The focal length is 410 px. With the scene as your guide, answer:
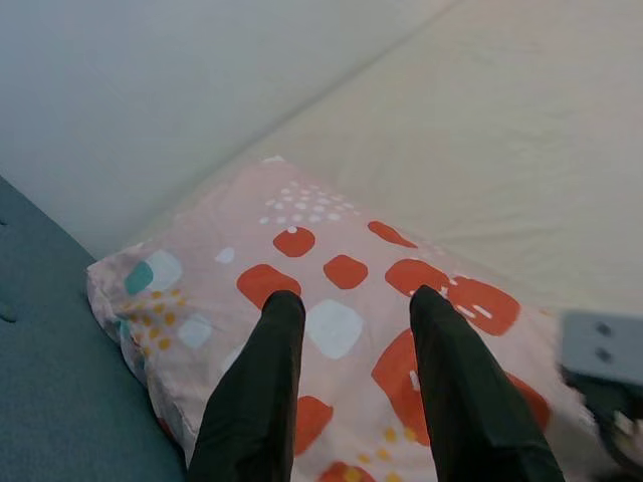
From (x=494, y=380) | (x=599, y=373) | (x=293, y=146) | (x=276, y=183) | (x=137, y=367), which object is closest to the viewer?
(x=494, y=380)

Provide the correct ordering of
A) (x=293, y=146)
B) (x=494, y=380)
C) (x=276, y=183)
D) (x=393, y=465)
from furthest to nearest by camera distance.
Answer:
(x=293, y=146) → (x=276, y=183) → (x=393, y=465) → (x=494, y=380)

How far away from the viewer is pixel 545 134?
2.095ft

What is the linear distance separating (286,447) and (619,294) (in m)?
0.502

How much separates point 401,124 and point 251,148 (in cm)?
32.0

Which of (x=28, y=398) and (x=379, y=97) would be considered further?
(x=379, y=97)

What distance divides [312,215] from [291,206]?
0.110 feet

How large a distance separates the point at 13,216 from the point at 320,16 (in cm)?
68.3

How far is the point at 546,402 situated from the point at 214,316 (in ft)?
0.935

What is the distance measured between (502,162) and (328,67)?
0.481 metres

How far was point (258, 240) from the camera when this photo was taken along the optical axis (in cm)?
44.9

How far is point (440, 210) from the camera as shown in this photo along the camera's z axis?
0.604 meters

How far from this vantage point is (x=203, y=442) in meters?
0.061

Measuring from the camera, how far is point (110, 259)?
520 mm

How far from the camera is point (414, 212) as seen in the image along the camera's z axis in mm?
617

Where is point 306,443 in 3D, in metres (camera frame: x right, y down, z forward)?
(-0.013, 0.150, 0.299)

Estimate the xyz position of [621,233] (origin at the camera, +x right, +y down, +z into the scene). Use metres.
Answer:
(0.360, -0.007, 0.491)

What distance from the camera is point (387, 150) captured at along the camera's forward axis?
73.9 cm

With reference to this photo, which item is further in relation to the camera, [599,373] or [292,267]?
[292,267]

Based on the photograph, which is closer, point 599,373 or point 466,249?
point 599,373

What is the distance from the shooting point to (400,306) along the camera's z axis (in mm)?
351

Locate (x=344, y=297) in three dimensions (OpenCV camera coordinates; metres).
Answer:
(0.018, 0.053, 0.370)

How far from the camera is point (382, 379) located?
0.309m
